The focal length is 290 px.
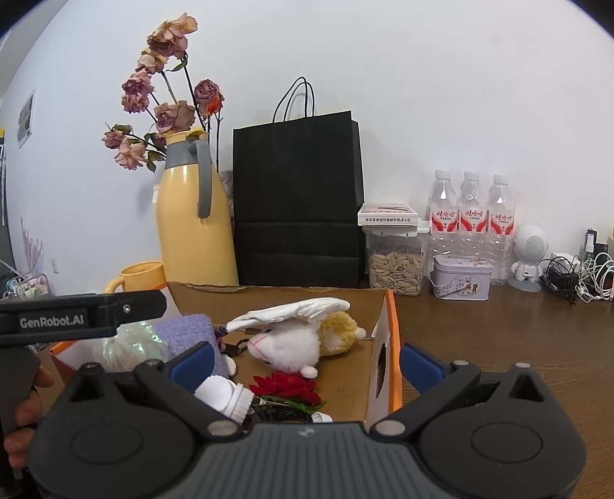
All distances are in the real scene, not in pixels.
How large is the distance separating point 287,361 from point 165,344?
10.5 cm

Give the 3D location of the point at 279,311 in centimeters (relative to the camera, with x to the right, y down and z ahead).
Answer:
(-2.3, 2.7, 22.1)

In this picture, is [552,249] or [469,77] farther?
[552,249]

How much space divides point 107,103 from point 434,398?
1.209 meters

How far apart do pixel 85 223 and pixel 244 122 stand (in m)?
0.856

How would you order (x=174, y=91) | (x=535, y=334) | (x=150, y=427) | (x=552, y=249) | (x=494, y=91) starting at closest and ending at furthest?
(x=150, y=427)
(x=535, y=334)
(x=494, y=91)
(x=552, y=249)
(x=174, y=91)

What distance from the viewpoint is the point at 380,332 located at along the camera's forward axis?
0.303 m

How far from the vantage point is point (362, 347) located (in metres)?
0.336

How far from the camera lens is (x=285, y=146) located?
497 mm

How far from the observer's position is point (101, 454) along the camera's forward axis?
37 mm

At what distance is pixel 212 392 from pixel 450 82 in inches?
26.37

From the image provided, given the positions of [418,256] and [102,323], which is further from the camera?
[418,256]

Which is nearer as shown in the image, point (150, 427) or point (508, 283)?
point (150, 427)

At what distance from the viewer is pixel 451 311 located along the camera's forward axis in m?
0.415

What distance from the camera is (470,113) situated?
45.1 centimetres

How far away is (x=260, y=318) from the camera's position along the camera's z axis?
0.733ft

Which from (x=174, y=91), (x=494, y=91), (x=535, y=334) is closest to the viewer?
(x=535, y=334)

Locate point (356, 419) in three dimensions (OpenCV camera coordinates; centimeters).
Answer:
(4.3, 12.6, 22.8)

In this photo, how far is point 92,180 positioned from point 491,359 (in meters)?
1.288

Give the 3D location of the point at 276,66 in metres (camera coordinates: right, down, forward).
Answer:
(-0.074, -0.495, 0.534)

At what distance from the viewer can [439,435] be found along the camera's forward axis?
0.163 feet

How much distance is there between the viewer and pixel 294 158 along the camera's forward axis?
496 millimetres

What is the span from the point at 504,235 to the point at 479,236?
0.175 feet
